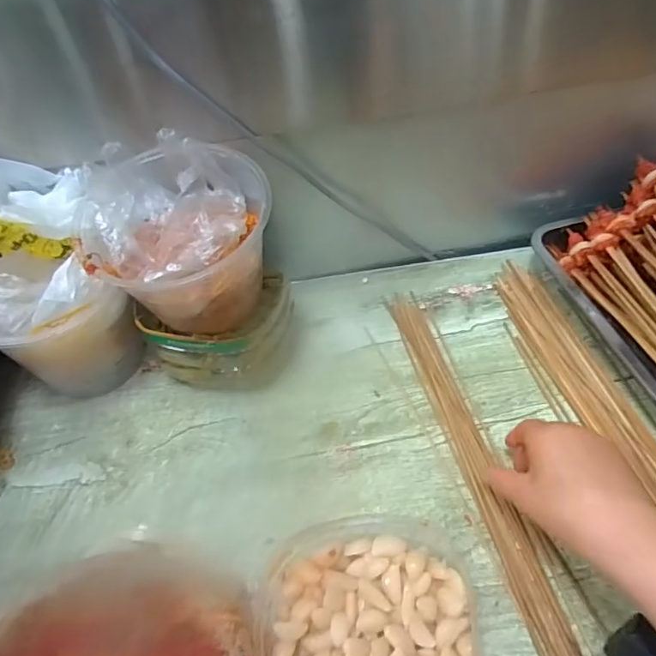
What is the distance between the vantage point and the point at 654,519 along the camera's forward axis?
11.91 inches

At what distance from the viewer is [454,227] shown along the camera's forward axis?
2.124 feet

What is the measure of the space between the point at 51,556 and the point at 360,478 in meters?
0.283

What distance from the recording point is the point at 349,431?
0.492 m

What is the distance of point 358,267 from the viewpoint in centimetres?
65.3

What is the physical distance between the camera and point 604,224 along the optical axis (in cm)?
56.2

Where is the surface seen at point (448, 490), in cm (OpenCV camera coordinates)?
(10.7, 14.6, 44.0)

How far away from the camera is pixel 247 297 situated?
1.610ft

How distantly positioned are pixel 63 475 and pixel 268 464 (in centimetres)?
20.7

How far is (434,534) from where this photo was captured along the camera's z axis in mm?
417

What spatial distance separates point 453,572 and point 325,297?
1.166 feet

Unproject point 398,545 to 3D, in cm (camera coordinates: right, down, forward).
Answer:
(5.3, 16.3, 36.8)

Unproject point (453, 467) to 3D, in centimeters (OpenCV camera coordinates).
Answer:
(11.5, 12.8, 45.2)

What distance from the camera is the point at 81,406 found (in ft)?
1.778

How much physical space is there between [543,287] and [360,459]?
0.310 m

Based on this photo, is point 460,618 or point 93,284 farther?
point 93,284

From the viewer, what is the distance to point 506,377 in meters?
0.518

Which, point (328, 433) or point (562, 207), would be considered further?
point (562, 207)

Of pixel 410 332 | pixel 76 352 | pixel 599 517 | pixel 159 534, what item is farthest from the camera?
pixel 410 332

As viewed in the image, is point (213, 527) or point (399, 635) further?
point (213, 527)

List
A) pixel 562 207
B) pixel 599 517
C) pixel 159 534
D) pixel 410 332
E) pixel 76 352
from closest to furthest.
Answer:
pixel 599 517
pixel 159 534
pixel 76 352
pixel 410 332
pixel 562 207

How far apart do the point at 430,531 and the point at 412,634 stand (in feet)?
0.304

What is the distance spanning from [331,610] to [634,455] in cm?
30.2
